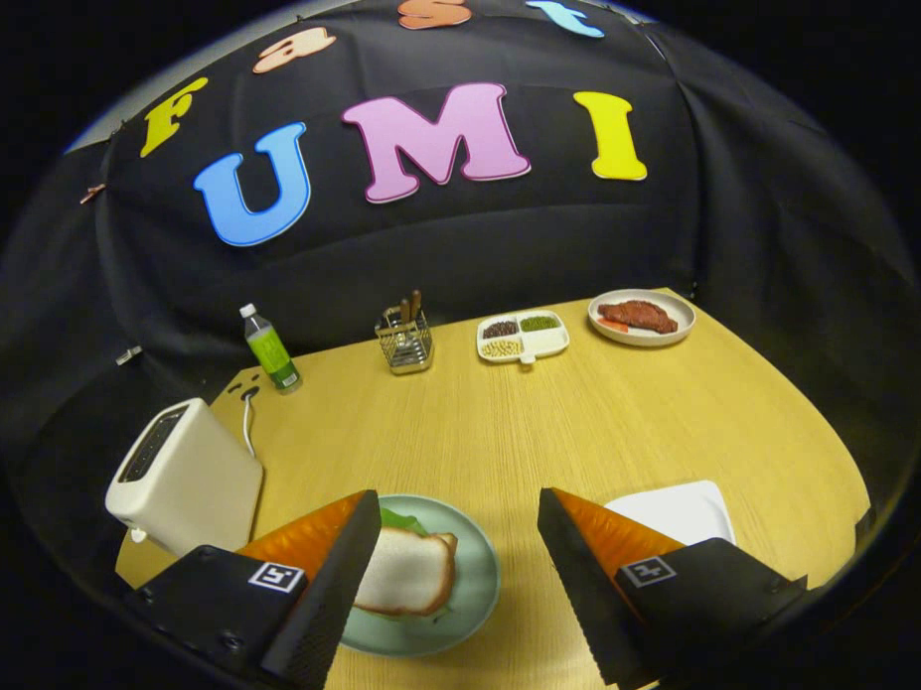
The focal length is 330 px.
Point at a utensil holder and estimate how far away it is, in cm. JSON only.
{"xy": [404, 341], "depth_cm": 55.2}
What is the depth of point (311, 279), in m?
0.674
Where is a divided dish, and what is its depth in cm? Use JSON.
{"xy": [523, 338], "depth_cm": 53.0}
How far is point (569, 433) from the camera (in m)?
0.358
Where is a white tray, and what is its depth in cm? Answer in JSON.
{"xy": [678, 511], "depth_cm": 21.9}
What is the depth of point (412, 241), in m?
0.631
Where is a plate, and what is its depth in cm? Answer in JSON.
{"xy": [473, 597], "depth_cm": 20.7}
